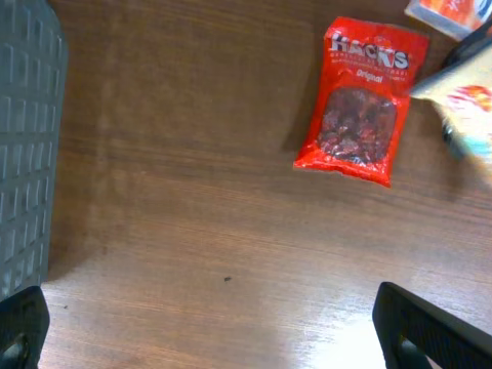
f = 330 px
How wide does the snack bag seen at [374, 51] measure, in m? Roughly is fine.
0.09 m

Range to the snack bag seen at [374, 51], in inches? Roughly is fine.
14 in

